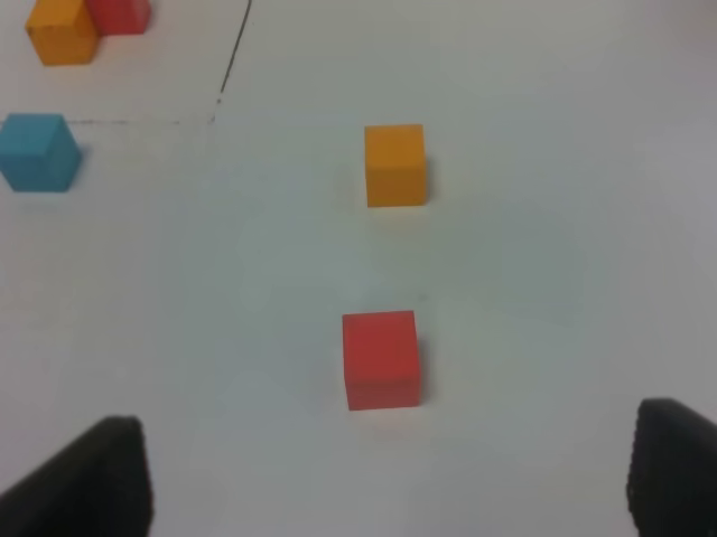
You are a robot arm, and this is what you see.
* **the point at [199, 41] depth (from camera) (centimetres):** 56.6
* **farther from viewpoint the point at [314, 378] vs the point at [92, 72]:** point at [92, 72]
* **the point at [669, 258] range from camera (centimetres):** 43.5
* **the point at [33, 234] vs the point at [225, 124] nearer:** point at [33, 234]
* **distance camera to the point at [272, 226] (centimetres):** 44.8
